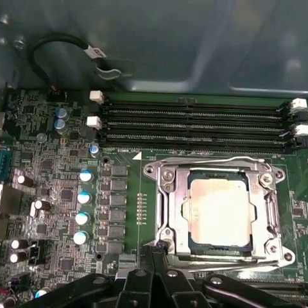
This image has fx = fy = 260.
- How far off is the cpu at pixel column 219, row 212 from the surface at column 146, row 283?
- 90mm.
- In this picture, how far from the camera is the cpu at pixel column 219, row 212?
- 173mm.
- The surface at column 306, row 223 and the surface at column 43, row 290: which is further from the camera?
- The surface at column 306, row 223.
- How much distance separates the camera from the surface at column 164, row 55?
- 167mm.
